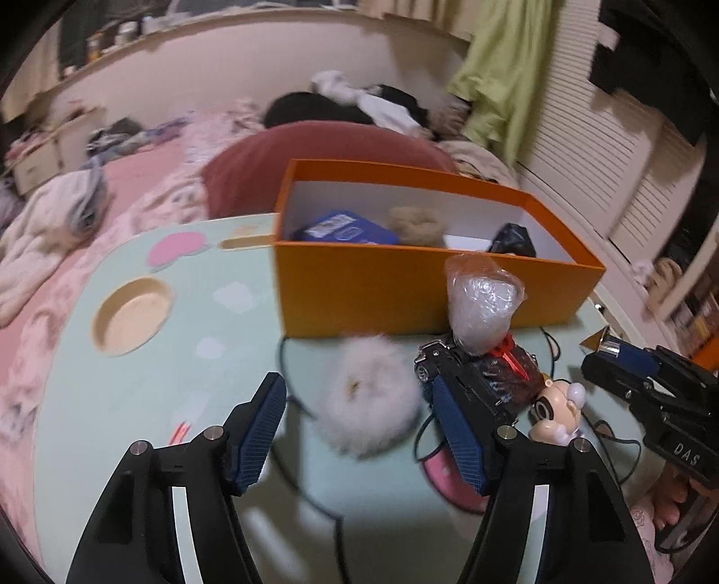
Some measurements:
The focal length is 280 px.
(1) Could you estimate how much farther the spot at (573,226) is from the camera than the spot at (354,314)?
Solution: 530 mm
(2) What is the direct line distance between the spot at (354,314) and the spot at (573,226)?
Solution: 923 mm
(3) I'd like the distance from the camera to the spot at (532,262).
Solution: 134 mm
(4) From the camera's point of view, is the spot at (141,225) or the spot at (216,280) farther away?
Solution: the spot at (141,225)
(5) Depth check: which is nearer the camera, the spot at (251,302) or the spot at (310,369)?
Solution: the spot at (310,369)
